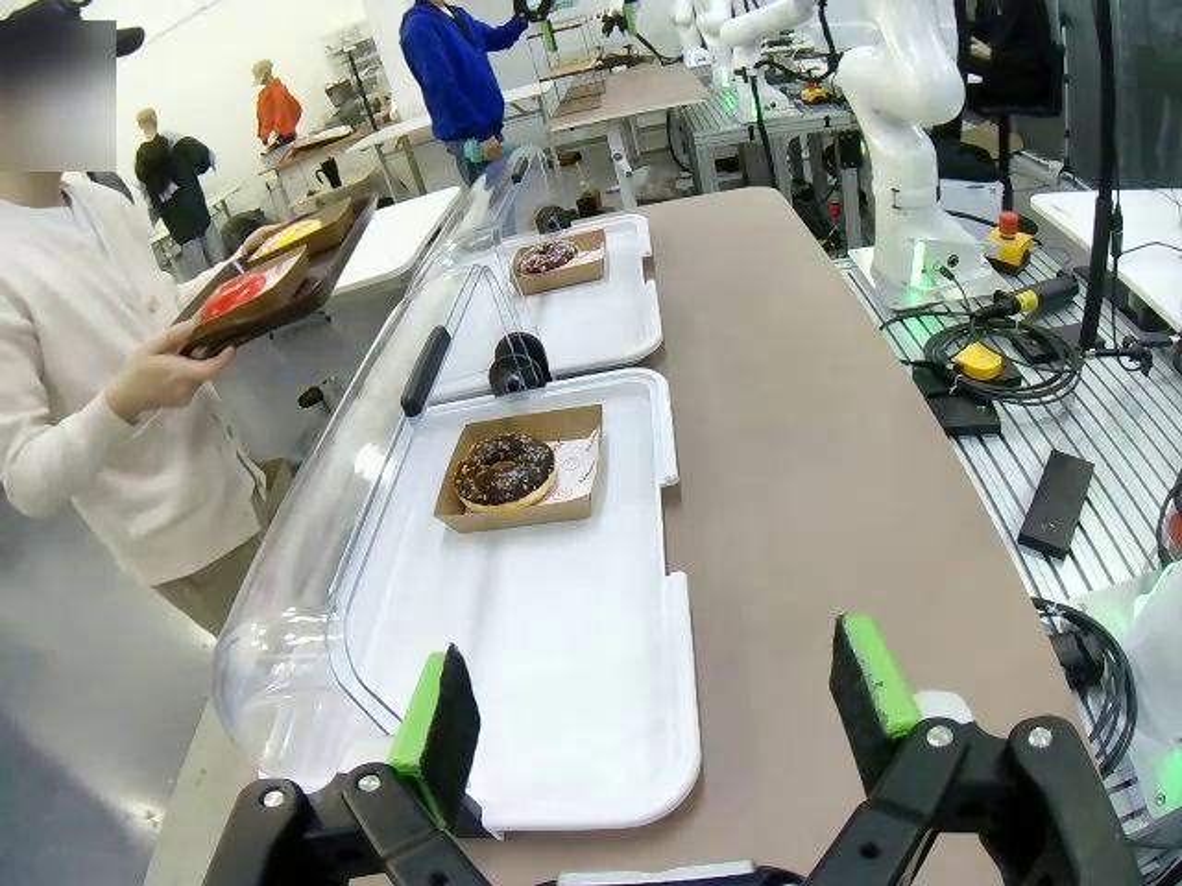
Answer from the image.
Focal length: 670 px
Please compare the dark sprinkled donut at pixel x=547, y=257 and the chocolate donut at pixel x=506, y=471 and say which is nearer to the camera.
the chocolate donut
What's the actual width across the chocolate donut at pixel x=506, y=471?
around 9.4 centimeters
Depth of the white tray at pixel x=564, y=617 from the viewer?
around 48.3 centimeters
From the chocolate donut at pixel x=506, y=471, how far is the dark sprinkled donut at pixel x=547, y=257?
around 46.1 centimeters
